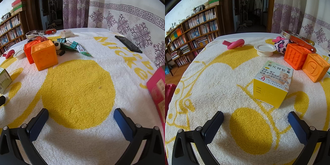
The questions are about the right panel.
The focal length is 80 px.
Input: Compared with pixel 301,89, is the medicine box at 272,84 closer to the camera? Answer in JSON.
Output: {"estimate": true}
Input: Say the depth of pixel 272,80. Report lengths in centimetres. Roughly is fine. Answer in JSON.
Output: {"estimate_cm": 9}
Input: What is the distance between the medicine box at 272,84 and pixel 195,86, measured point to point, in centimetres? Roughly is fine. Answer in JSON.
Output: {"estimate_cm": 17}
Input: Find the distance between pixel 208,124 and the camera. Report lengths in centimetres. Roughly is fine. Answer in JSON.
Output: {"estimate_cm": 7}
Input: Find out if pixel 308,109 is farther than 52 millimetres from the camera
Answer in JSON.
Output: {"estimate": true}
